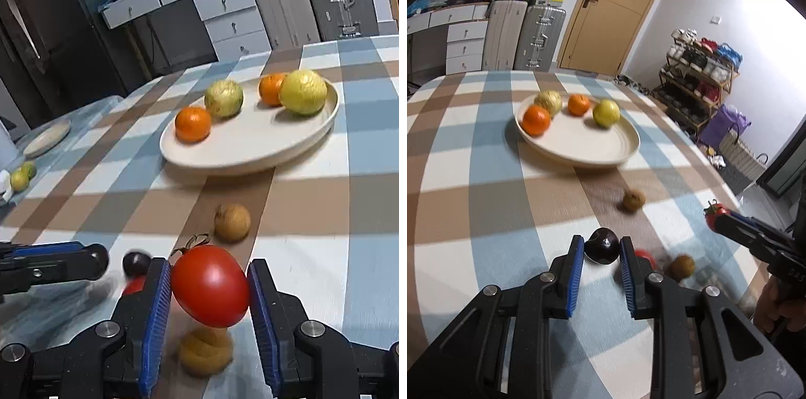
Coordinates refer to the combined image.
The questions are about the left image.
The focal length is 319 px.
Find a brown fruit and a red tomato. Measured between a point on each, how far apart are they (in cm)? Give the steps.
Brown fruit: at (205, 351), depth ~ 17.3 cm
Red tomato: at (209, 286), depth ~ 12.1 cm
Gap across the image ~ 5.8 cm
Depth gap = 17.3 - 12.1 = 5.2 cm
Straight-line distance = sqrt(gap across the image**2 + depth gap**2) = sqrt(5.8**2 + 5.2**2) = 7.8 cm
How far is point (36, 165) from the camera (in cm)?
101.7
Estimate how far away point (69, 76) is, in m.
2.645
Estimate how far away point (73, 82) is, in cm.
268.2
